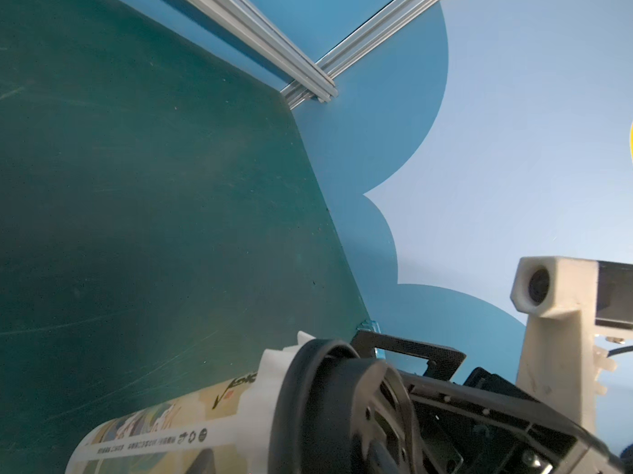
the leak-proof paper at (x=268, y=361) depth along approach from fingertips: 25 millimetres
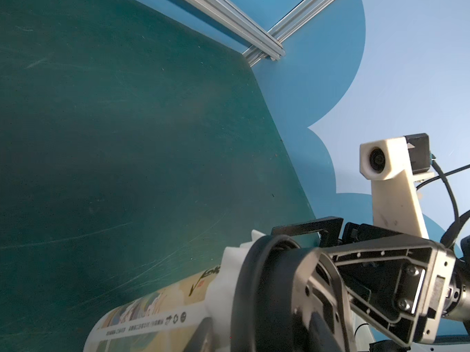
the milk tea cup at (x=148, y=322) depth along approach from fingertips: 15 millimetres
